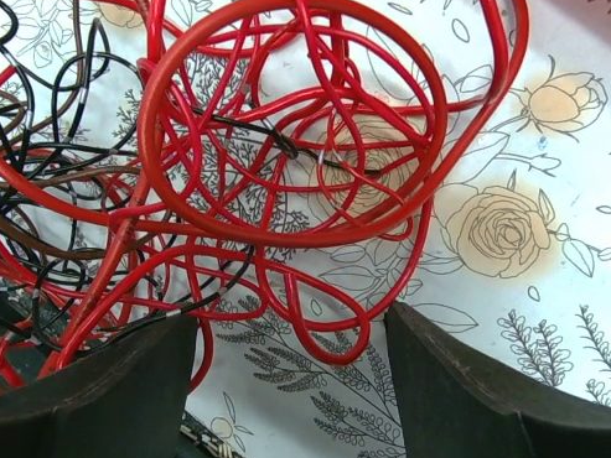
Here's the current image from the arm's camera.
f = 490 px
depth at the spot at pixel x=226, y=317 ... 16.3 centimeters
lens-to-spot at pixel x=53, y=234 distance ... 18.4 centimeters
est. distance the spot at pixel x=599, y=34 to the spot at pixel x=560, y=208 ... 4.7 centimeters
